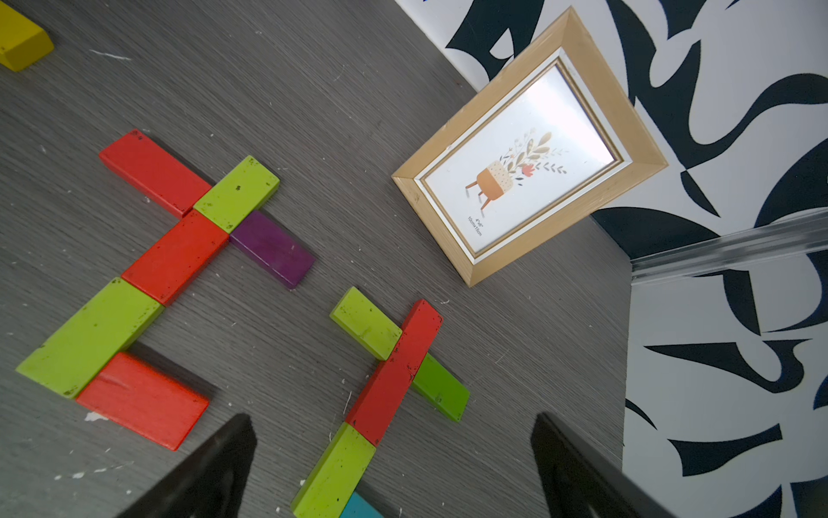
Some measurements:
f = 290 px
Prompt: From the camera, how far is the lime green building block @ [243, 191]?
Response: Around 225 millimetres.

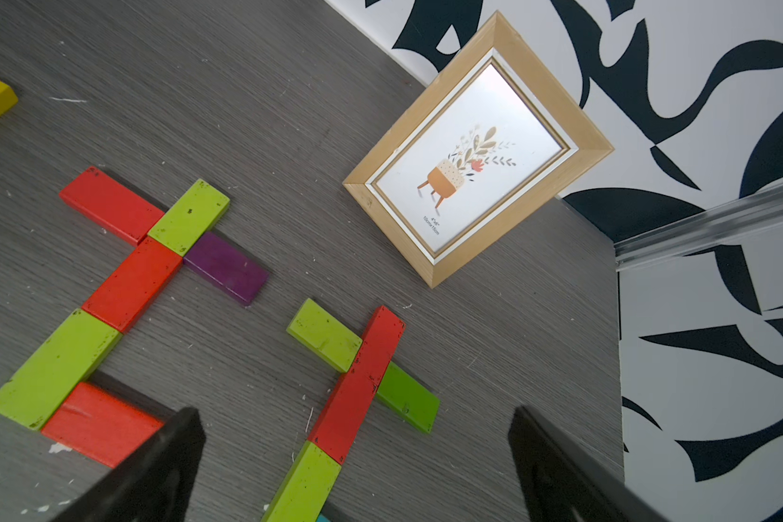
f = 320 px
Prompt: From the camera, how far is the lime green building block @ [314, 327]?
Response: Around 263 millimetres.

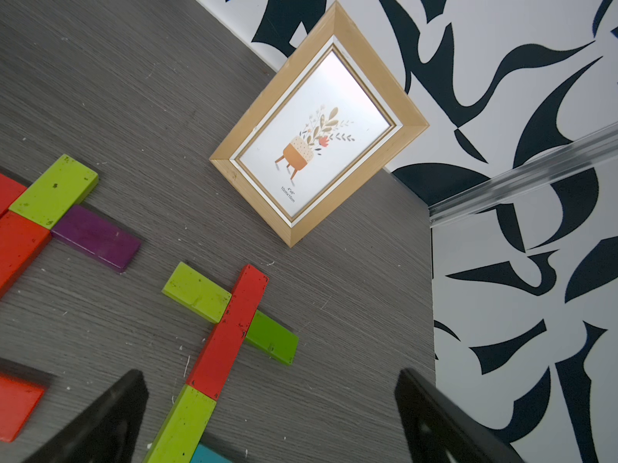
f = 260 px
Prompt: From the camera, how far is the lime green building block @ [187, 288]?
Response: Around 242 millimetres.

